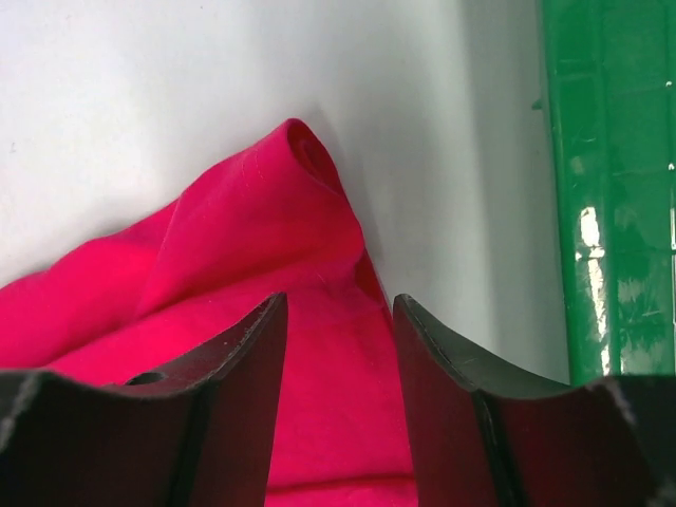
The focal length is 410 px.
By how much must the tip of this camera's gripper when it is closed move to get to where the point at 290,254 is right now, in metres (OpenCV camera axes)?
(-0.021, -0.018, 0.030)

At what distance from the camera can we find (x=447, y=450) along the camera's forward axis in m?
0.074

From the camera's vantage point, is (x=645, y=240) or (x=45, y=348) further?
(x=45, y=348)

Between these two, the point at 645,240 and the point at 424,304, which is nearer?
the point at 645,240

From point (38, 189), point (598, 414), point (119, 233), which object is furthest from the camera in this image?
point (38, 189)

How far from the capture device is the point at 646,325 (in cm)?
14.8

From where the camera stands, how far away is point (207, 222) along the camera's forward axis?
6.97 inches

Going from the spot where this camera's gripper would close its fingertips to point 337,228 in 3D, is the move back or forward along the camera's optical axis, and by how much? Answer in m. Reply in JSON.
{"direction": "forward", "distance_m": 0.021}

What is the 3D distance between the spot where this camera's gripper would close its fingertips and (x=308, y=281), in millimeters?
37

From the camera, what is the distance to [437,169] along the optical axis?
0.163 metres

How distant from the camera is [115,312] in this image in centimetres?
21.5

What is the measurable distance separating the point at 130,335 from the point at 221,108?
0.124 m

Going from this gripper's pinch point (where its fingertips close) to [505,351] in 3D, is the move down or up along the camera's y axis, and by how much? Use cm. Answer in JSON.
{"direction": "down", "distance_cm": 2.2}

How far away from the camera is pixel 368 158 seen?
170 mm

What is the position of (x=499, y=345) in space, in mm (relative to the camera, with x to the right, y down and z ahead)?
(64, 37, 168)

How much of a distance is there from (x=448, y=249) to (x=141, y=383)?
0.126 m

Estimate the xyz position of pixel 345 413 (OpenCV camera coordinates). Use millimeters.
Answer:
(1, 73, 191)

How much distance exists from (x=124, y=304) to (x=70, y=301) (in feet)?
0.098

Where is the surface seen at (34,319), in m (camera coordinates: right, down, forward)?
(-0.169, 0.035, 0.224)

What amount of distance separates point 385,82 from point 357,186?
4.2cm

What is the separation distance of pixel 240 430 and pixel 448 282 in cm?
11.1

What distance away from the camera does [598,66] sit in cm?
13.5

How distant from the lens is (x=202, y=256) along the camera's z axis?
0.601 ft

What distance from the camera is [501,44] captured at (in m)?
0.150

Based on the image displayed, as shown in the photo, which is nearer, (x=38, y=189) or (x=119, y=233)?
(x=119, y=233)

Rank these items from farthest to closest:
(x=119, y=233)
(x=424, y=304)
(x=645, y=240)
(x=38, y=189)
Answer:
(x=38, y=189)
(x=119, y=233)
(x=424, y=304)
(x=645, y=240)

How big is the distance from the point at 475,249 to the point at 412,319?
2.50 inches
